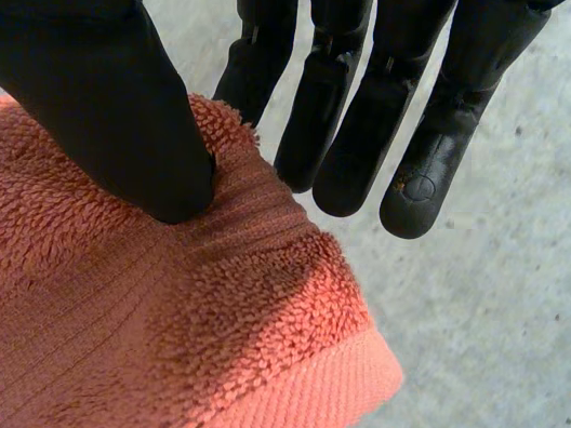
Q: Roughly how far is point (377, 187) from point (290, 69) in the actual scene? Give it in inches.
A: approx. 8.0 in
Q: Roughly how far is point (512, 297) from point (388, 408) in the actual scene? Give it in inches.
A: approx. 8.5 in
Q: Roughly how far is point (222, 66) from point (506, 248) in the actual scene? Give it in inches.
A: approx. 18.0 in
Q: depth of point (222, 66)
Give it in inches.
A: approx. 23.7 in
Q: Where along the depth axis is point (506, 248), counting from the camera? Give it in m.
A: approx. 0.560 m
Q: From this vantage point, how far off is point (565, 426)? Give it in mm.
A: approx. 541 mm
